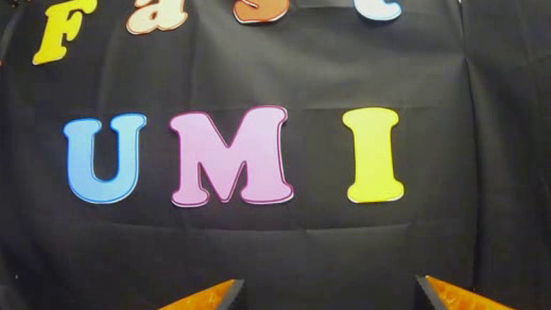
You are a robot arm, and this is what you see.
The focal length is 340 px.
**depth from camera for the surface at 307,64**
Around 103.7 centimetres.

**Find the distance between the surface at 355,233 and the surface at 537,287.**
57.4 centimetres

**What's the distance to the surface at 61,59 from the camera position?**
Its depth is about 111.5 centimetres.

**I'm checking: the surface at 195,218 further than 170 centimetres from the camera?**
nope

